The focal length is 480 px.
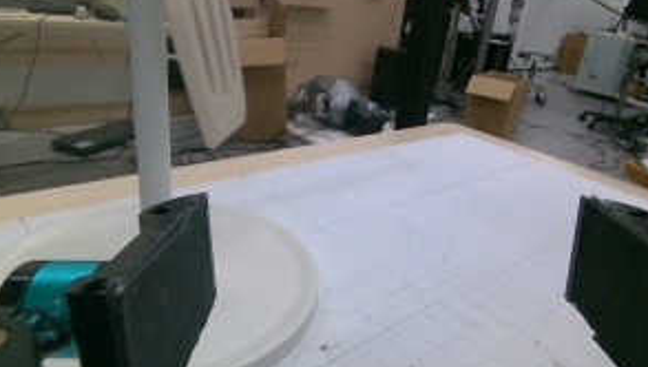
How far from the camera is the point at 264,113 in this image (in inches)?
96.78

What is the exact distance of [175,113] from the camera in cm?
276.8

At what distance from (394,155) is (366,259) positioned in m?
0.258

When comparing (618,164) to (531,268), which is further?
(618,164)

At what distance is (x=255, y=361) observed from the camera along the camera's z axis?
0.257m

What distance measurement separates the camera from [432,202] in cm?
49.4

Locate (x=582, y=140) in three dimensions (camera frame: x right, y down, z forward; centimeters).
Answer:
(180.9, -30.2, 327.5)

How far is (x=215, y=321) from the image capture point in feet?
0.928

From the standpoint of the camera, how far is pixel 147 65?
26.4 centimetres

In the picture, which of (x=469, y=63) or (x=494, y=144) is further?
(x=469, y=63)

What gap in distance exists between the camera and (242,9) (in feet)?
9.126

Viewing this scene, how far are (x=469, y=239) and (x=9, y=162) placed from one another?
2.119 m

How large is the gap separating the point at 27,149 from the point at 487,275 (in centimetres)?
228.3

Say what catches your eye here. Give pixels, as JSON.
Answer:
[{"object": "spatula blade", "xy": [204, 38]}]

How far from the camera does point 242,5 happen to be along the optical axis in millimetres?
2767

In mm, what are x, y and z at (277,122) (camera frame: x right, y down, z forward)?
(-236, -313, 2506)

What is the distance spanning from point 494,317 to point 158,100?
0.258 m

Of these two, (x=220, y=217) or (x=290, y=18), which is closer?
(x=220, y=217)
